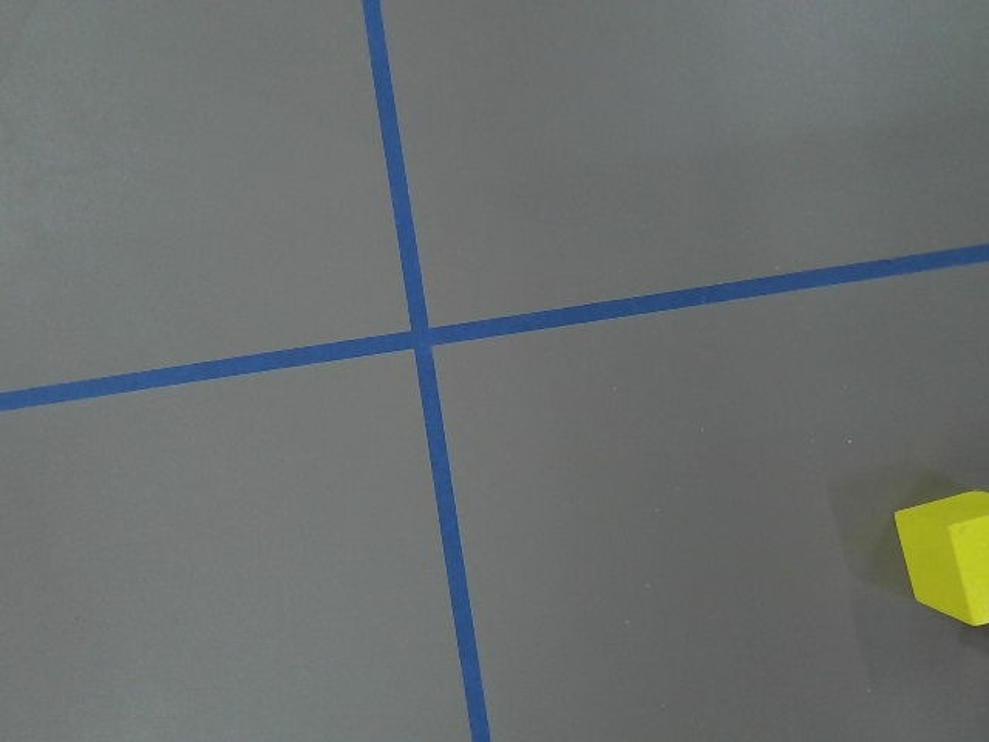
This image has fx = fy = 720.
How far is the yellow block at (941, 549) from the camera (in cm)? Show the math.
Real size ≈ 5.8 cm
Edge pixels: (941, 500), (941, 611)
Size in the image = 611 − 500 = 111 px
Depth = focal length × real size ÷ size in the image = 720 × 5.8 ÷ 111 = 37.6 cm
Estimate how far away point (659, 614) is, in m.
0.394
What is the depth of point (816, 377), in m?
0.401
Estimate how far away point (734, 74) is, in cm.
41.0
